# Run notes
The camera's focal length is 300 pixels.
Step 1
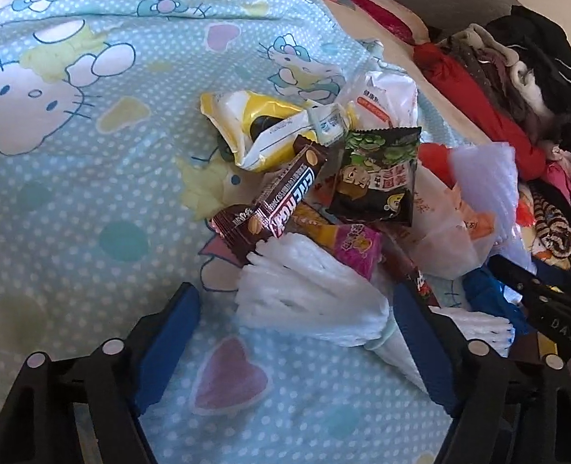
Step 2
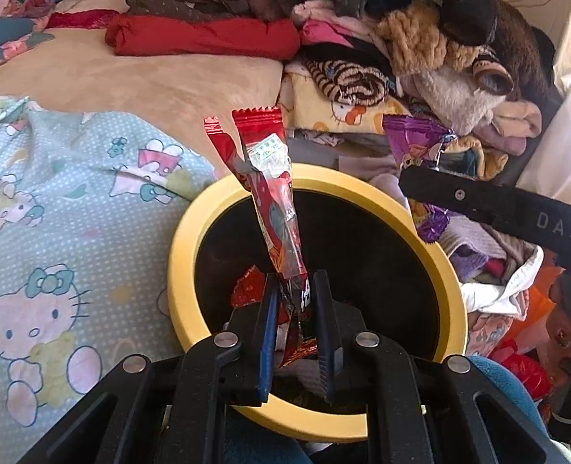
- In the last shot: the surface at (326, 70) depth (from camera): 71.4 cm
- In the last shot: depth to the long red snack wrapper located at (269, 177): 9.8 cm
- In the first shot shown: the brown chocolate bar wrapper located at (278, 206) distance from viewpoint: 13.9 cm
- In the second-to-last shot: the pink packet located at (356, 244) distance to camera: 14.4 cm
